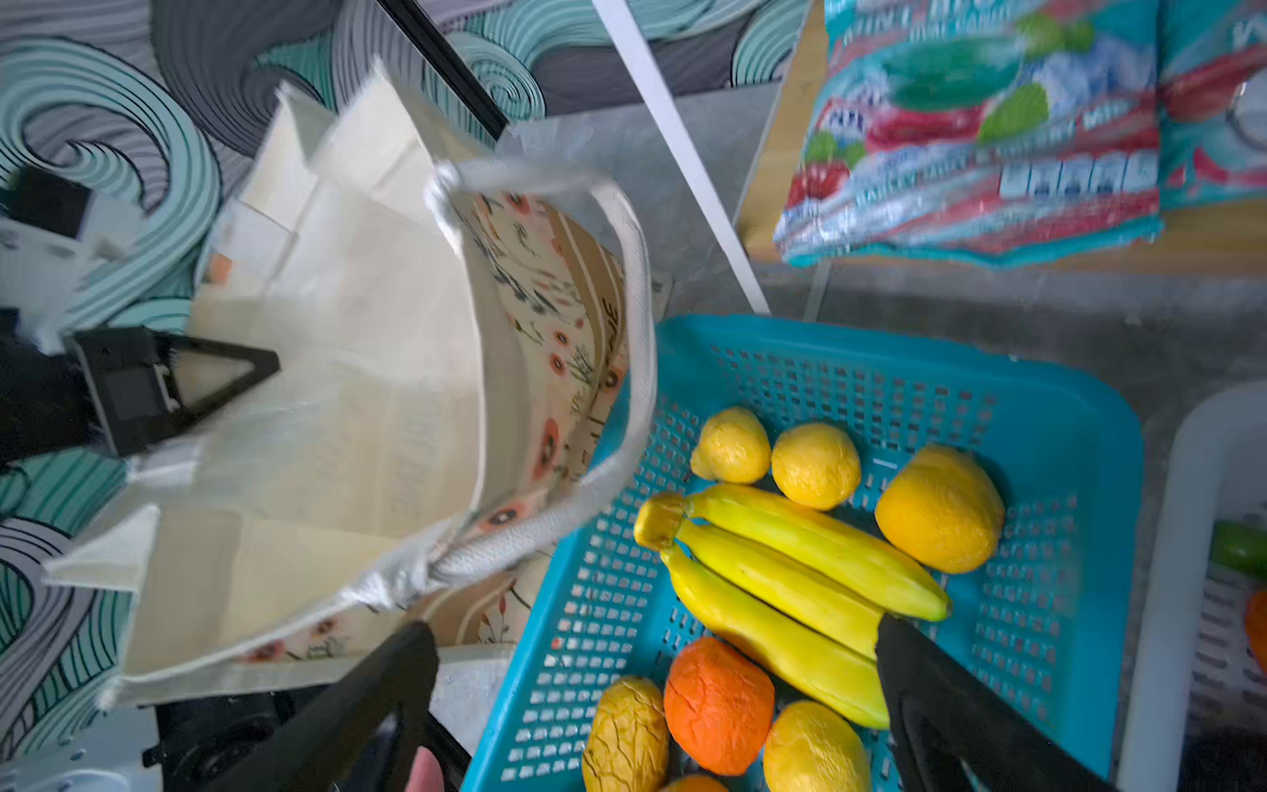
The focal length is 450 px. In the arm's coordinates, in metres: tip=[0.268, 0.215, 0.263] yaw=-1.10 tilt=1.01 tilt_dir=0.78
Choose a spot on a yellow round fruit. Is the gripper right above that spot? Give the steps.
Yellow round fruit: pixel (815, 466)
Going straight down, the gripper lands at: (801, 634)
Offset right in the image ≈ 0.026 m
Offset up in the image ≈ 0.090 m
Image right, in the arm's axes = (cos(yaw), sin(yaw)) = (cos(-1.10), sin(-1.10)) = (0.454, -0.891)
Image up, in the arm's axes = (-sin(yaw), cos(yaw)) = (0.891, 0.454)
Move = offset right × image right + offset up × image up = 0.026 × (0.454, -0.891) + 0.090 × (0.891, 0.454) = (0.092, 0.018) m
New position = tip + move = (0.268, 0.215) + (0.092, 0.018) = (0.360, 0.233) m
Distance to move = √(0.092² + 0.018²) = 0.094 m
Lined up (within 0.02 m)? 0.094 ≥ 0.02, so no
